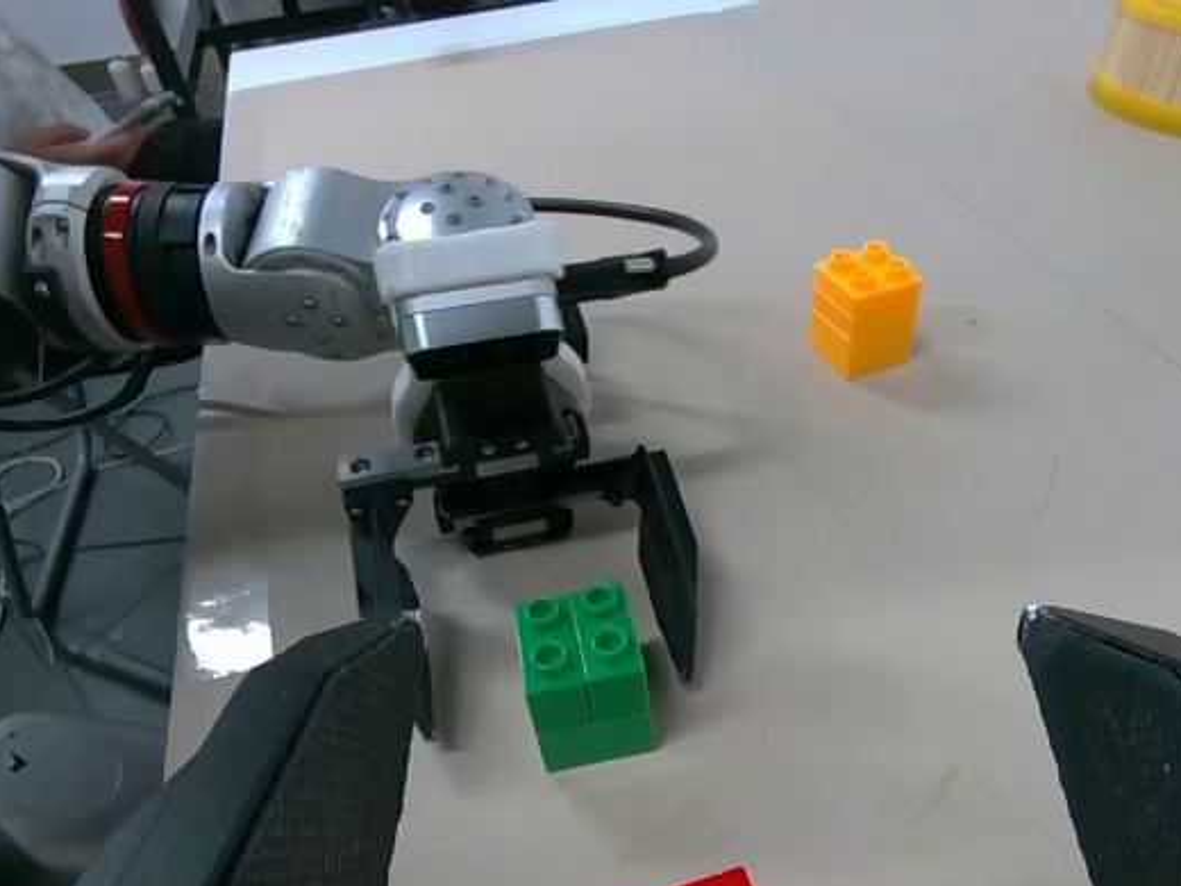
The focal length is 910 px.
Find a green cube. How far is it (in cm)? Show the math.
Position in the image: (612, 653)
Edge pixels: (599, 586), (622, 718)
Apparent span = sqrt((622 - 599)^2 + (718 - 586)^2) = 134 px
Real span: about 3.5 cm
Distance from the camera = focal length * real span / apparent span = 910 * 3.5 / 134 = 23.8 cm
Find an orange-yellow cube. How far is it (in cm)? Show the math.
Position in the image: (868, 289)
Edge pixels: (860, 376), (870, 240)
Apparent span = sqrt((870 - 860)^2 + (376 - 240)^2) = 136 px
Real span: about 5.2 cm
Distance from the camera = focal length * real span / apparent span = 910 * 5.2 / 136 = 34.8 cm
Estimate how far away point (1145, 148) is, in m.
0.495
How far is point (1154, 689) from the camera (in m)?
0.077
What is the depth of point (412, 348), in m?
0.238
